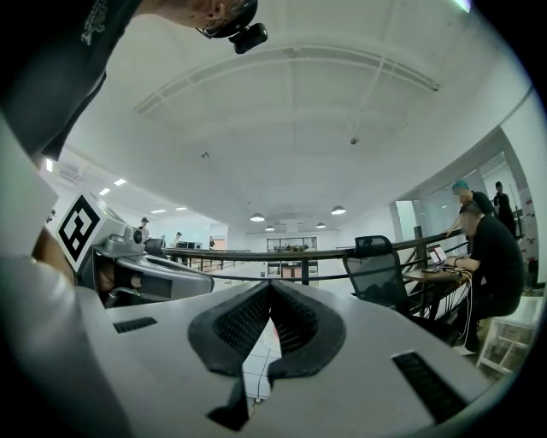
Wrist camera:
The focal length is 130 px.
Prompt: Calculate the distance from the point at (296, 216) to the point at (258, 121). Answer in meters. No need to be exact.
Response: about 5.18 meters

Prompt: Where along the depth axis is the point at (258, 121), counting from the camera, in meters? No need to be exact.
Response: about 2.34 meters

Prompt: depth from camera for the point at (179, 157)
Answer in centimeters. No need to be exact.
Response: about 293 centimeters

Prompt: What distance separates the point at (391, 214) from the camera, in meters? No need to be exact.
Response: about 3.09 meters

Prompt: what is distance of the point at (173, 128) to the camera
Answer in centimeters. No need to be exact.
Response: about 217 centimeters

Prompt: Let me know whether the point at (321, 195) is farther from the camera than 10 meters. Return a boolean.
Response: false

